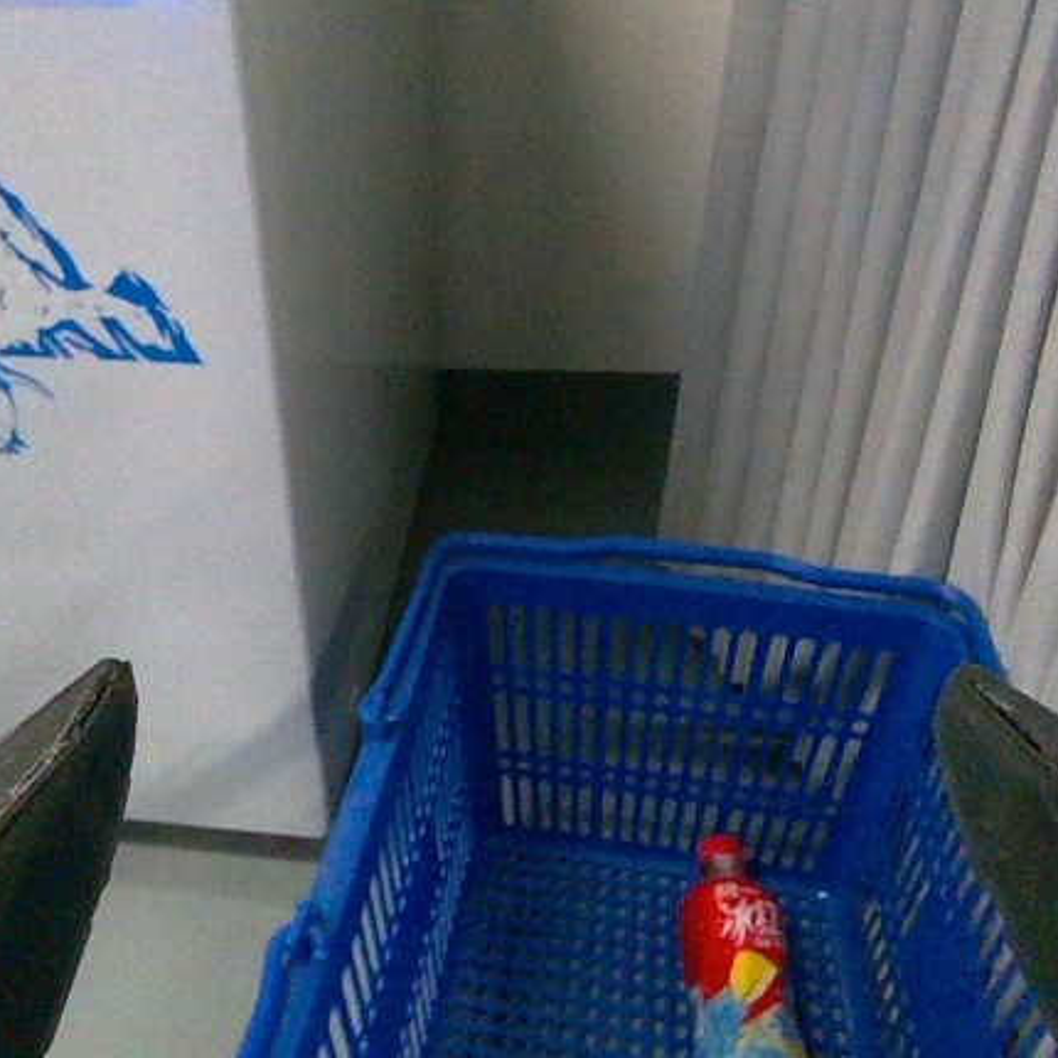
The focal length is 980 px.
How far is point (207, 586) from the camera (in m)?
0.549
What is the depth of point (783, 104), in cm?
66.6
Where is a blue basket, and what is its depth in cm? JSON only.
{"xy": [424, 712], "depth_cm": 55.5}
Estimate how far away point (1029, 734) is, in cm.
8.6
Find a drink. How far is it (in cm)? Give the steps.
Pixel: (729, 963)
Endpoints: (682, 958), (786, 940)
Size in the image = sqrt((786 - 682)^2 + (958 - 940)^2) = 106 px
Physical size ≈ 6.3 cm
Distance from the camera = focal length * physical size / size in the image = 980 * 6.3 / 106 = 58.2 cm
